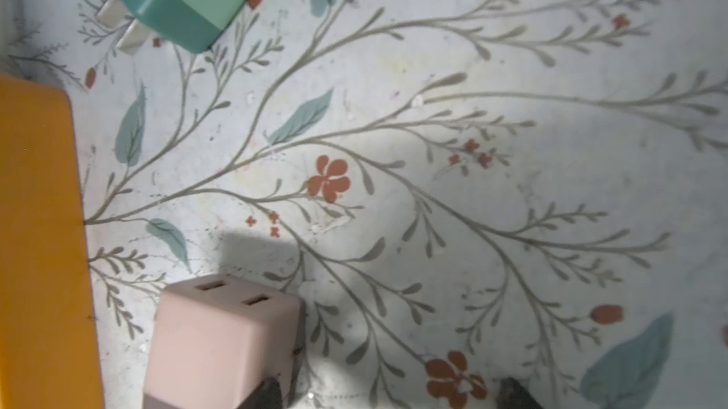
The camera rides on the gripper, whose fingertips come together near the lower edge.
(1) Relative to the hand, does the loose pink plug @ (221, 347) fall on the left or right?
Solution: left
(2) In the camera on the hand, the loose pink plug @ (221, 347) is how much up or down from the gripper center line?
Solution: up: 1.7 cm
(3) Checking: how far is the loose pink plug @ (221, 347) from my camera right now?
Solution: 9.0 cm
